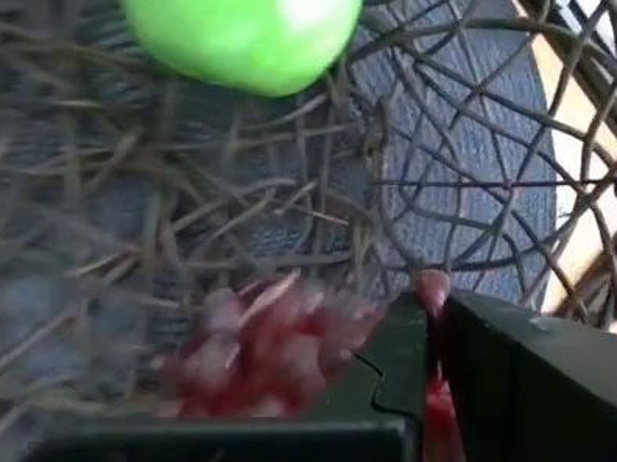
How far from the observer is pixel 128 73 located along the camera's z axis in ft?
0.72

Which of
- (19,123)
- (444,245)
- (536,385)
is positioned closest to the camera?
(536,385)

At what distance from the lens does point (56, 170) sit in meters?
0.22

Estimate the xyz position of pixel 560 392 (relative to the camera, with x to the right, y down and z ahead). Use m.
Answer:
(0.028, 0.018, 0.052)

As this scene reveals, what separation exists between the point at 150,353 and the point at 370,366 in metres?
0.18

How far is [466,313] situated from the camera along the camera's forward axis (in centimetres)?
8.4

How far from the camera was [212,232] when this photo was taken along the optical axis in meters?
0.23

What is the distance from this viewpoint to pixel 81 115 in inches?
8.50

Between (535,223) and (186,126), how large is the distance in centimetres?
18.5

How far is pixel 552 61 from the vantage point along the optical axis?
26.0cm

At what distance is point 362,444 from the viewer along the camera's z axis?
34 mm

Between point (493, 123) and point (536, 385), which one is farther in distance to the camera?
point (493, 123)

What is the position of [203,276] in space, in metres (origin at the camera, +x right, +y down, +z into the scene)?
(-0.045, 0.020, 0.229)

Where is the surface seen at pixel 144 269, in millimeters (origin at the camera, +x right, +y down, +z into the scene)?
(-68, 16, 225)

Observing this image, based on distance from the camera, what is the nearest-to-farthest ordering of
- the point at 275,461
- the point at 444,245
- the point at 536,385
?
the point at 275,461 → the point at 536,385 → the point at 444,245

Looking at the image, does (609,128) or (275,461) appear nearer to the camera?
(275,461)

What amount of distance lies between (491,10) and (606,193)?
12.5cm

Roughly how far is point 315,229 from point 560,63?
16.7cm

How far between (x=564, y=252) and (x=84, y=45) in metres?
0.26

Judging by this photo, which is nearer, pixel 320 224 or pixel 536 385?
pixel 536 385

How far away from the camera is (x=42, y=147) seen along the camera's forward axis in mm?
215

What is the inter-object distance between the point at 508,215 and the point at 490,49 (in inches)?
3.48

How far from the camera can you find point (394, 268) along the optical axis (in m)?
0.24
